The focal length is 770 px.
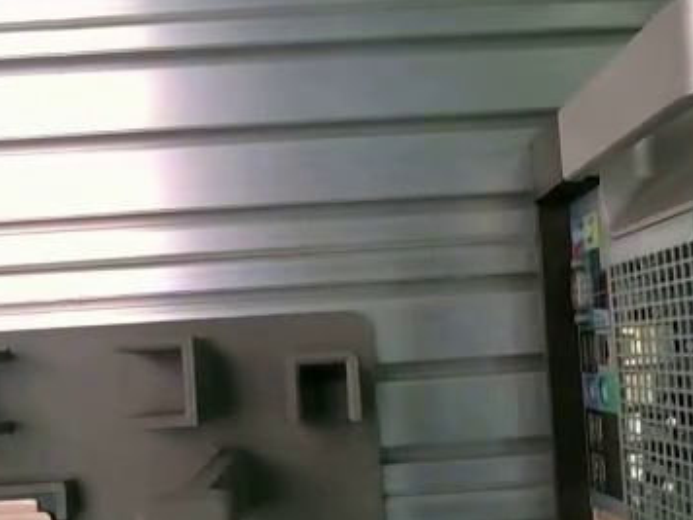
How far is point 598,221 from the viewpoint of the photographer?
0.33 meters

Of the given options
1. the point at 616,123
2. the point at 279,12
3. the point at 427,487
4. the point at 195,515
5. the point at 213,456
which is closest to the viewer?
the point at 195,515

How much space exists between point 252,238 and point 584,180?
0.507 feet

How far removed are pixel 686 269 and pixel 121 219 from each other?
0.25 m

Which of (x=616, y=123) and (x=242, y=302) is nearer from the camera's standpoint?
(x=616, y=123)

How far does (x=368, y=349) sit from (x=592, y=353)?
0.333ft

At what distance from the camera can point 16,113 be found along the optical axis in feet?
1.24

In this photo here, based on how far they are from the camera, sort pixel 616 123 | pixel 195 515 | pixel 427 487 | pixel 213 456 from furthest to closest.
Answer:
pixel 427 487
pixel 213 456
pixel 616 123
pixel 195 515

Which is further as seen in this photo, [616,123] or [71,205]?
[71,205]

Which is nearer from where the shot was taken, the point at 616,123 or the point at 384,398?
the point at 616,123

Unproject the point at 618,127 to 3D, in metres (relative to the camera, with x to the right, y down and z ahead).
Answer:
(0.093, -0.045, 0.272)

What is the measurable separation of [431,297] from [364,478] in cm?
9.3

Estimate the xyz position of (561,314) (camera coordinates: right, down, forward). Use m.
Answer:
(0.099, 0.026, 0.358)

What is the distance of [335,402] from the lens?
1.152 ft

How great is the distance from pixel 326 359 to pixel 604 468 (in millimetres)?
131

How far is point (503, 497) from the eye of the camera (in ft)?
1.20

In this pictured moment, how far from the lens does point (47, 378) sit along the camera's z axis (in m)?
0.36

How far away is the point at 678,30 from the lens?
22.8 centimetres

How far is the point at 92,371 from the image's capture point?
1.173 feet

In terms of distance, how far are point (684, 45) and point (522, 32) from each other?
17.5cm

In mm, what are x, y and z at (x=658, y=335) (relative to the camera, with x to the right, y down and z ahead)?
(113, 28, 279)

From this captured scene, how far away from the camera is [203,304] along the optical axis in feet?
1.22

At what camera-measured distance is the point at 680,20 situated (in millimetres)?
227
